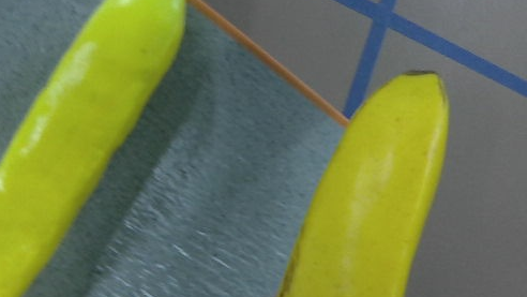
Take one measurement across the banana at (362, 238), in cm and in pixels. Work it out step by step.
Actual size ≈ 3.4 cm
Edge pixels: (303, 224), (415, 251)
Apparent size = √((415 − 303)² + (251 − 224)²) = 115 px
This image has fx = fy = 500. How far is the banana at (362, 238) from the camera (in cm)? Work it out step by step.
Depth = focal length × actual size / apparent size = 500 × 3.4 / 115 = 14.8 cm
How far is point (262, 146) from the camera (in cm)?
22.4
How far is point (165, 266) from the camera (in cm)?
21.7
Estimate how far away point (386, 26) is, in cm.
30.7
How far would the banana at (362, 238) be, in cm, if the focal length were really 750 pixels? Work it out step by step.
Depth = focal length × actual size / apparent size = 750 × 3.4 / 115 = 22.2 cm
